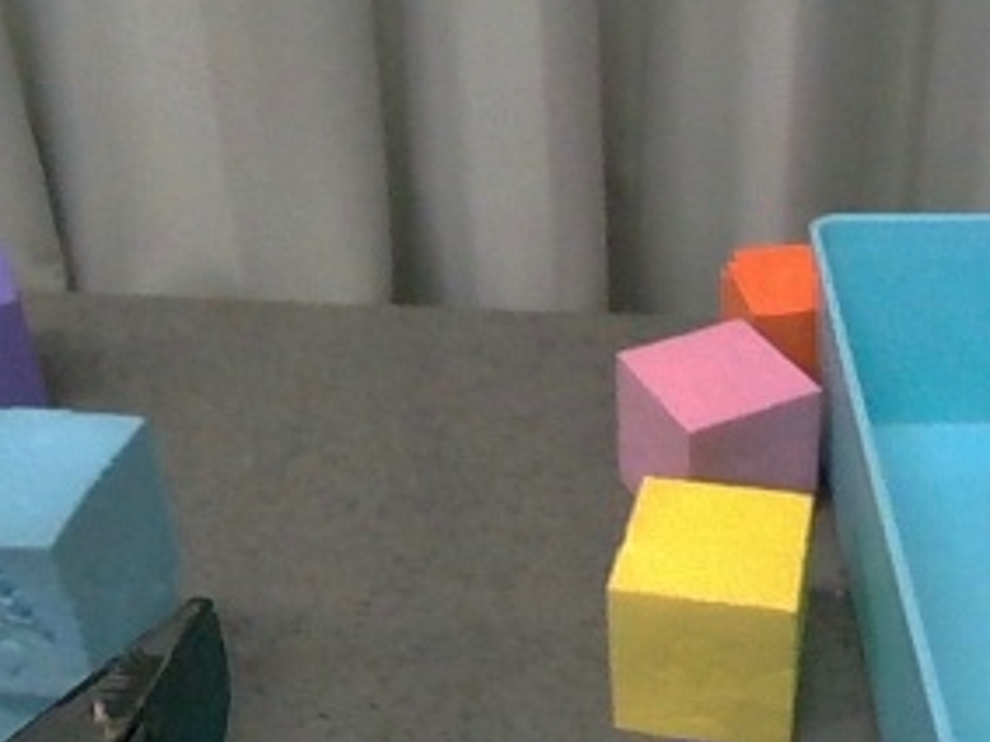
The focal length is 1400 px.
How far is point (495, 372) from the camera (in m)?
0.658
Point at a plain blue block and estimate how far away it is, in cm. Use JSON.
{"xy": [19, 554], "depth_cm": 37.0}
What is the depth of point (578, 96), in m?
0.665
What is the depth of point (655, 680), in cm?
44.8
